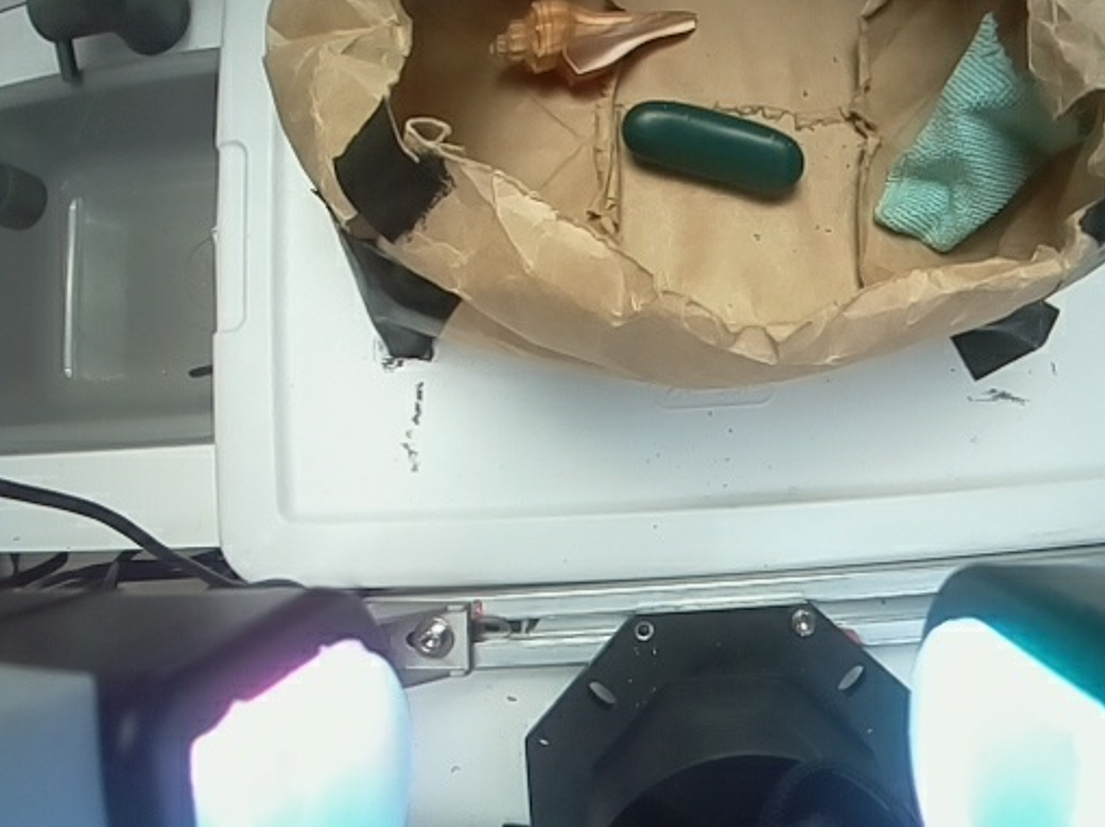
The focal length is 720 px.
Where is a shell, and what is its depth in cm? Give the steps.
Position in the image: (587, 42)
Edge pixels: (589, 75), (596, 11)
Apparent span = sqrt((596 - 589)**2 + (75 - 11)**2) = 64 px
Real span ~ 2.7 cm
Depth = focal length * real span / apparent span = 720 * 2.7 / 64 = 30.4 cm
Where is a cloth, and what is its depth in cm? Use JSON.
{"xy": [967, 157], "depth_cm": 25.5}
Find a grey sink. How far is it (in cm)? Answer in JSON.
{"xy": [79, 285], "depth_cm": 35.6}
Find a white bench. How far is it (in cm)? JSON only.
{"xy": [732, 456], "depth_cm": 28.8}
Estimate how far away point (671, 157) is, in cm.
28.5
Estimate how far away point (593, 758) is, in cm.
26.2
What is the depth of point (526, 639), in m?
0.28
